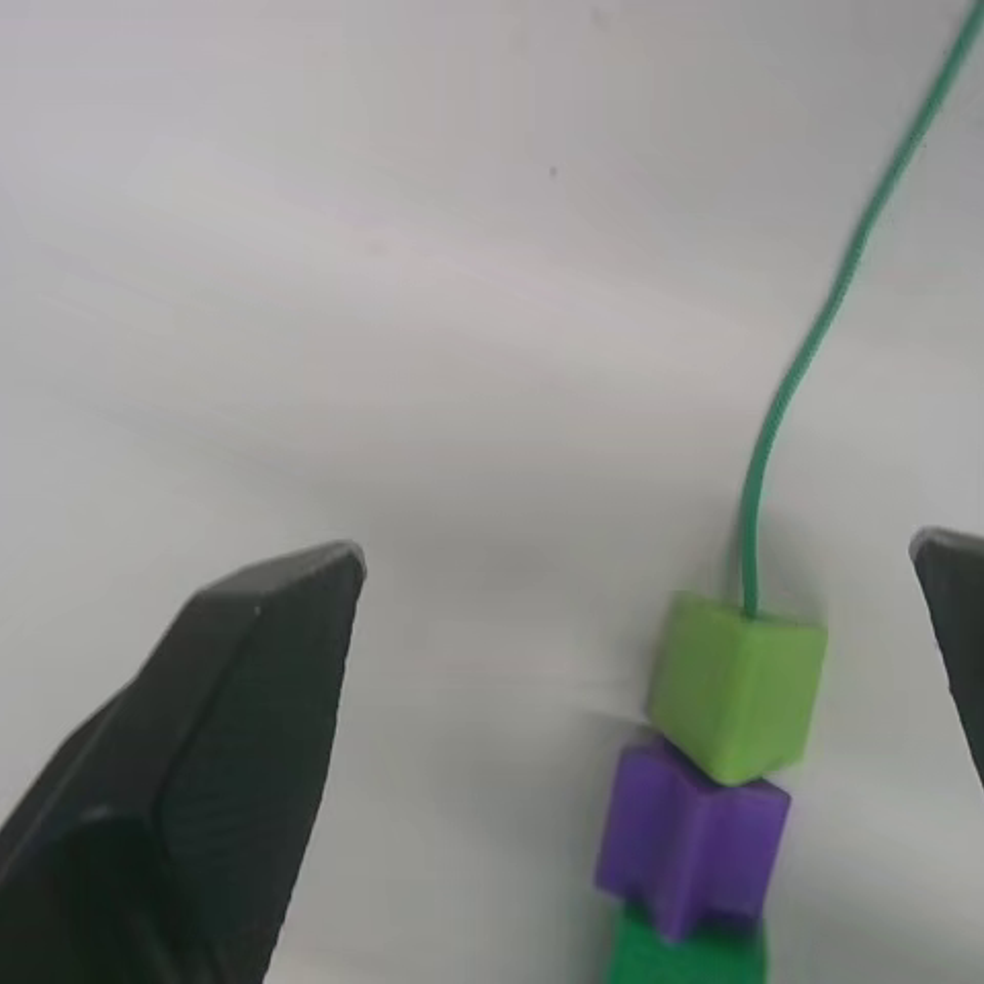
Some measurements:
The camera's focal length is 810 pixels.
Does the width of the purple block exceed 14 millimeters? Write 1 for yes and 0 for no.
1
